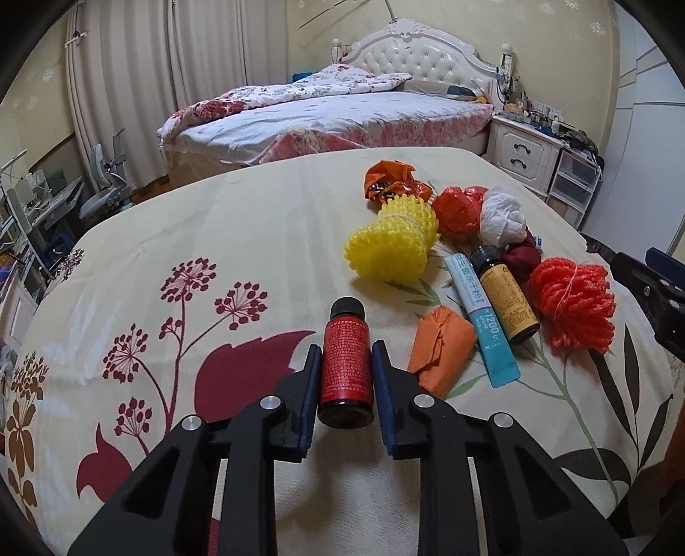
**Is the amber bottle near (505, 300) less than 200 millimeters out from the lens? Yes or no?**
yes

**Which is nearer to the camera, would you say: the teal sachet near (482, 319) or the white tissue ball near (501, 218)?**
the teal sachet

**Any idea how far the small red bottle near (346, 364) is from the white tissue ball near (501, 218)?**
approximately 159 millimeters

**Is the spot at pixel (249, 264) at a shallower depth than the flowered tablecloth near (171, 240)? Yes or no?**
yes

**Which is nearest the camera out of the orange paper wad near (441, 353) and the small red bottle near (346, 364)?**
the small red bottle

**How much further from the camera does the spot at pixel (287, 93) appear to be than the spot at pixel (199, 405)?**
approximately 988 millimeters

